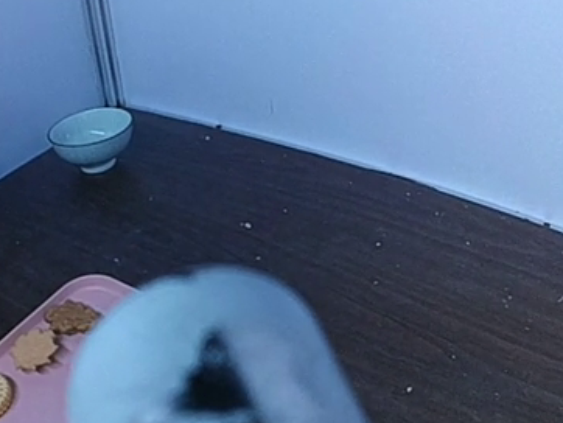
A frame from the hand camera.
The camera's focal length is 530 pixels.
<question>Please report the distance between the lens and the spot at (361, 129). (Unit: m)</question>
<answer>0.665 m.</answer>
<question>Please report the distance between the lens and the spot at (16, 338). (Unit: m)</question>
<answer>0.414 m.</answer>
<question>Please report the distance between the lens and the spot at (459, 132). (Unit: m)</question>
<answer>0.594 m.</answer>
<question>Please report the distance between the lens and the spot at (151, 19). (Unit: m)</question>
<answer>0.747 m.</answer>
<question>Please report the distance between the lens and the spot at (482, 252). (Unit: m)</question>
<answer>0.521 m.</answer>
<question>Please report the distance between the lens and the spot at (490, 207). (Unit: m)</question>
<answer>0.589 m.</answer>
